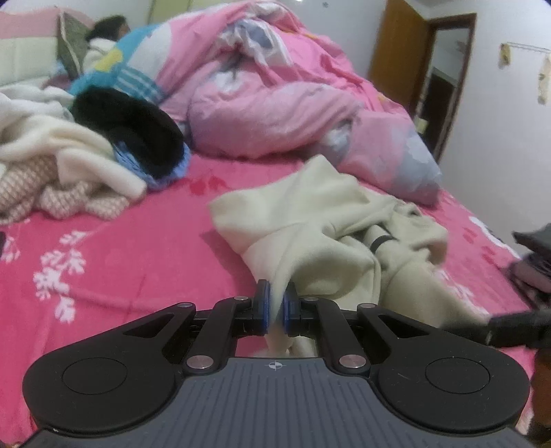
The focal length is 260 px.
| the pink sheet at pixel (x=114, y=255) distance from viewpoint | 28 centimeters |
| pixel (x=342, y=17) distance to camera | 175 centimeters |
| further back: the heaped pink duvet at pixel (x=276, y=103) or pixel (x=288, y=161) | Pixel (x=288, y=161) |
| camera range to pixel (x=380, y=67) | 190 centimeters |
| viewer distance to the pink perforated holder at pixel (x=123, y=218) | Not found |
